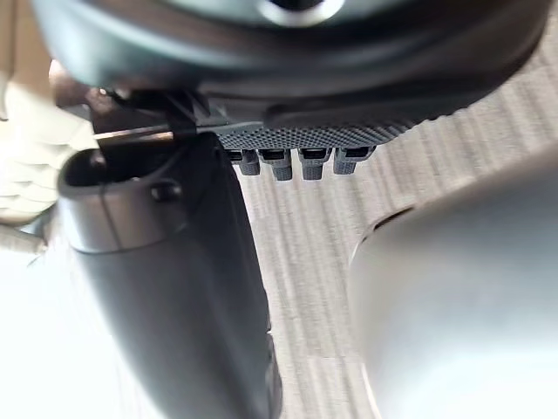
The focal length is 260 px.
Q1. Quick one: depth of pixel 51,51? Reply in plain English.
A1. Measured from the camera, pixel 51,51 is 1.8 in away.

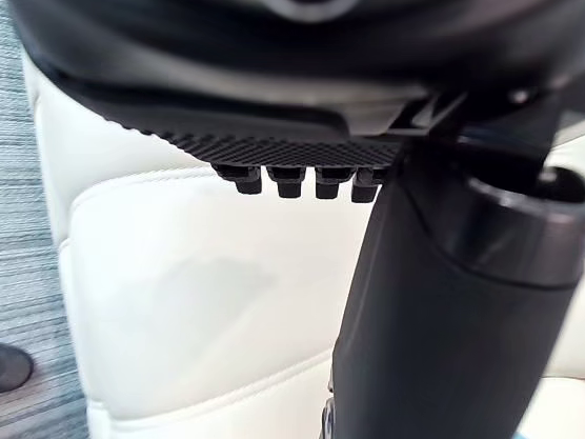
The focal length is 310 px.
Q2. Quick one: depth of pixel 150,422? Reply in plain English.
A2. Measured from the camera, pixel 150,422 is 8.5 in away.

